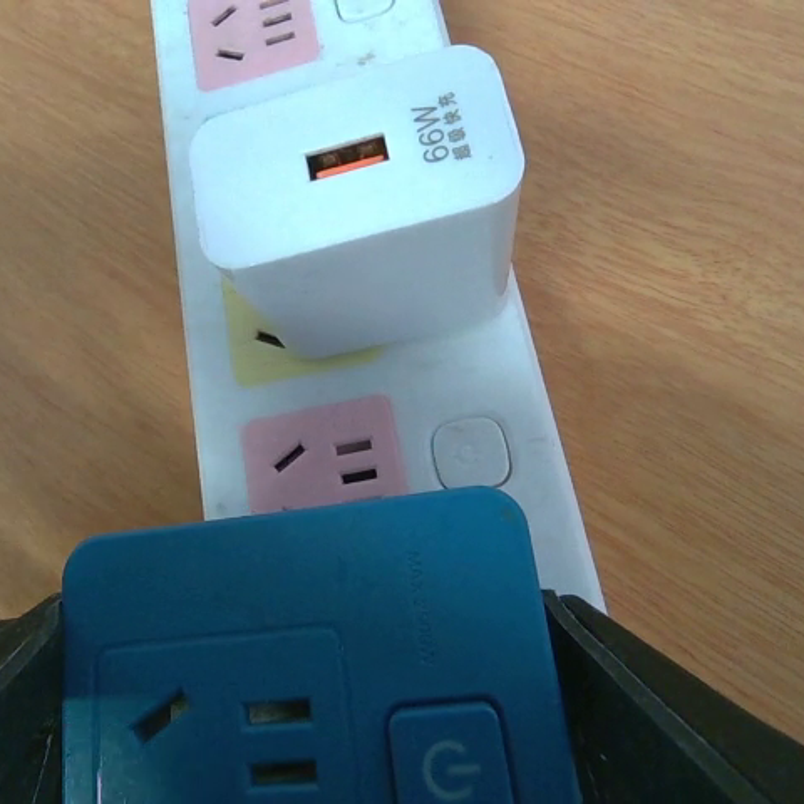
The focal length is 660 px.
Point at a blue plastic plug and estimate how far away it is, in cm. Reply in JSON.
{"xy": [340, 654], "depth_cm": 7.5}
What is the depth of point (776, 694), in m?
0.139
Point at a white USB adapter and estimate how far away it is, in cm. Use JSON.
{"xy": [355, 200], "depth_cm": 9.8}
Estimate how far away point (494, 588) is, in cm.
7.5
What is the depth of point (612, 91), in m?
0.184
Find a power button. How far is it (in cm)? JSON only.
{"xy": [448, 752], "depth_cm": 7.0}
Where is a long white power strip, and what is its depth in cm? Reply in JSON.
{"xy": [459, 402], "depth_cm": 13.8}
